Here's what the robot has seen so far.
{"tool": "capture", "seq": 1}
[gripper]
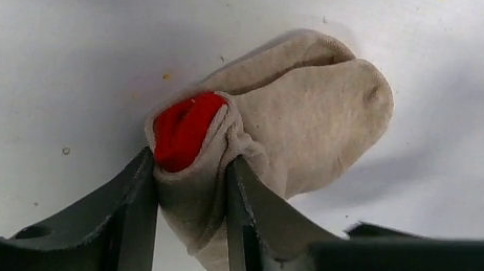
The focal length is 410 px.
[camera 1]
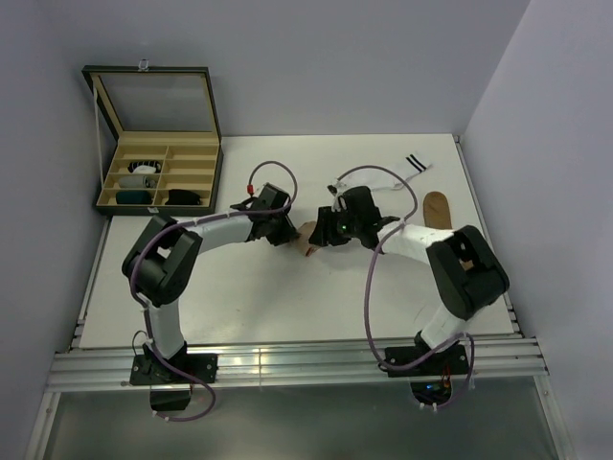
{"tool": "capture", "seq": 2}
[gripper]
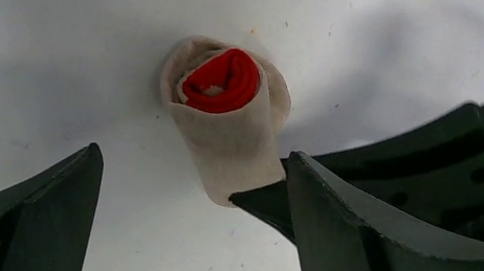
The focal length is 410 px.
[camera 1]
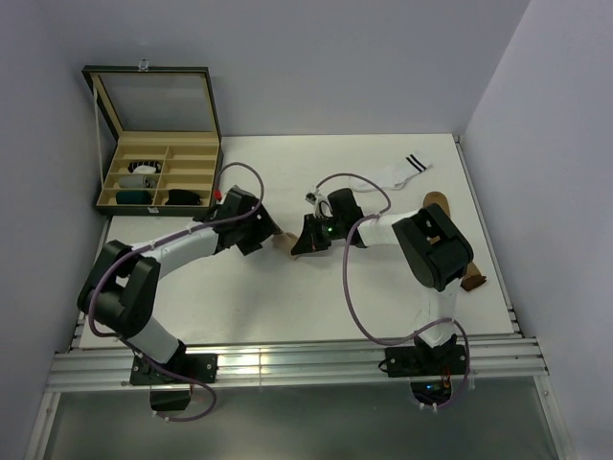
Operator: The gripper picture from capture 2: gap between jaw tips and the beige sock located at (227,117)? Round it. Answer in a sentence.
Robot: That's about 3 centimeters.
